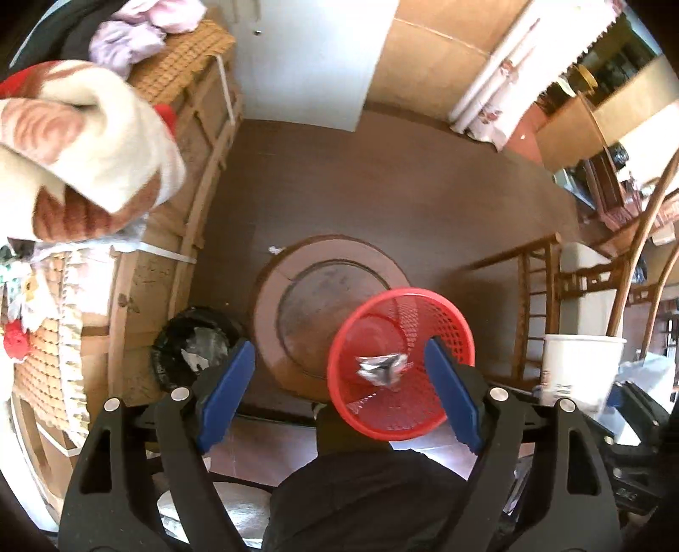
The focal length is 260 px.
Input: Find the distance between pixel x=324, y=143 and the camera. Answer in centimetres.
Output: 100.4 centimetres.
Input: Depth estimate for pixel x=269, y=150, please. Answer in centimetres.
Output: 95.9 centimetres.
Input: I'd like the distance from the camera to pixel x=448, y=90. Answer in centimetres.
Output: 103.7 centimetres.
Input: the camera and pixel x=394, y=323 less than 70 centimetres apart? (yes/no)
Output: Yes.
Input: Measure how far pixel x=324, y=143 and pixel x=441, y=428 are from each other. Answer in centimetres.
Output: 128.3 centimetres.
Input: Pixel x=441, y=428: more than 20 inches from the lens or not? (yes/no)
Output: Yes.
